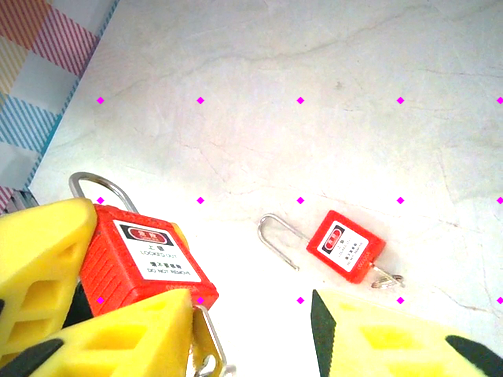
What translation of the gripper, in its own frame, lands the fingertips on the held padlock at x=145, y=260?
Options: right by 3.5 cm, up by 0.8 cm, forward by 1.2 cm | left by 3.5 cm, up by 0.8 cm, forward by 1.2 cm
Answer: left by 3.5 cm, up by 0.8 cm, forward by 1.2 cm
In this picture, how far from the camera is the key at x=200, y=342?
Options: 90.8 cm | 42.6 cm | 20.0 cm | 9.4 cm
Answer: 9.4 cm
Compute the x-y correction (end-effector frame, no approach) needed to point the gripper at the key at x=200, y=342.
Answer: left by 1.6 cm, down by 1.1 cm
